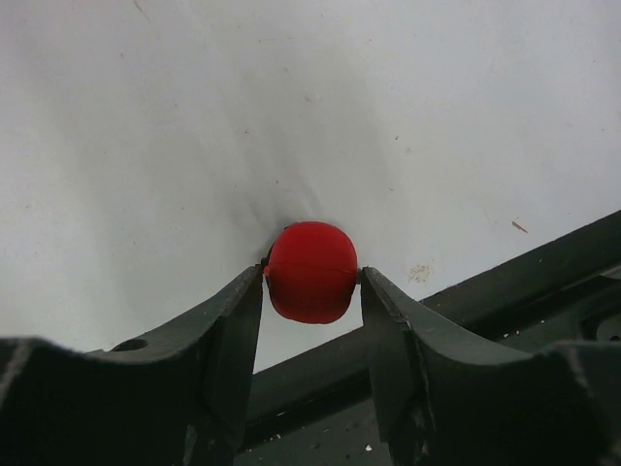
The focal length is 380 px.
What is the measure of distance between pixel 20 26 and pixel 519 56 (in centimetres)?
28.4

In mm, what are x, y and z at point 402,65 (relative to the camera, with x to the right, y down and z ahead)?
(50, -98, 217)

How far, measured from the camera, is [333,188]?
22.3 centimetres

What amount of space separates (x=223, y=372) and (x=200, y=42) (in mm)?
193

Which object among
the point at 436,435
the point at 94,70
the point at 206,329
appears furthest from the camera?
the point at 94,70

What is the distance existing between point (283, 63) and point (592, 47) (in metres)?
0.180

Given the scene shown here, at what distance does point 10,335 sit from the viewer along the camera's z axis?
0.742 ft

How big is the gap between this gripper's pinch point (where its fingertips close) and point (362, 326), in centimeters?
10.0

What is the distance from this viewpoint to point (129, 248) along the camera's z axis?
22.3cm

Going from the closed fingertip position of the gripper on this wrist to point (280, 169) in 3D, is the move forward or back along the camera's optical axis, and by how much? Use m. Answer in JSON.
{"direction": "forward", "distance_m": 0.072}

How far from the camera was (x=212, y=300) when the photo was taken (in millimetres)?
110

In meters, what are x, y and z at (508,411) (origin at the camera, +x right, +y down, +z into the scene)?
(0.024, 0.021, 0.046)

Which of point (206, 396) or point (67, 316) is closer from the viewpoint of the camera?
point (206, 396)

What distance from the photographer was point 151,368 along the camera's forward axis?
55 mm

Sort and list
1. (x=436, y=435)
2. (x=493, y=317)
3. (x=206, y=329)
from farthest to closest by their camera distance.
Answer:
(x=493, y=317)
(x=206, y=329)
(x=436, y=435)

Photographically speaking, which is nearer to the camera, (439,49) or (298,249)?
(298,249)

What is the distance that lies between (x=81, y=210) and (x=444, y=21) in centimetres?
23.8

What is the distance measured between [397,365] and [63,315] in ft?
0.716

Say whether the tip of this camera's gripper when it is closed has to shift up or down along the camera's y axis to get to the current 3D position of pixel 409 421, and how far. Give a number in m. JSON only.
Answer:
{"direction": "down", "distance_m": 0.023}

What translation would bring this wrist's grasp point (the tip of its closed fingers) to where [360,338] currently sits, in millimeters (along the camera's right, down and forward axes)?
(30, 47, 88)

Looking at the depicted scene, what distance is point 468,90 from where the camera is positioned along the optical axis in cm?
21.9

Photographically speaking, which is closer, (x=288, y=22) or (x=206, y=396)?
(x=206, y=396)

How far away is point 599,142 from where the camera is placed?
8.81 inches

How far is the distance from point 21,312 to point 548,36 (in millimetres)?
351

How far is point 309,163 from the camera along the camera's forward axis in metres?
0.221

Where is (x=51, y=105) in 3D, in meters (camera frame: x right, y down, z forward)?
(-0.151, -0.075, 0.215)

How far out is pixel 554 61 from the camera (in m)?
0.219
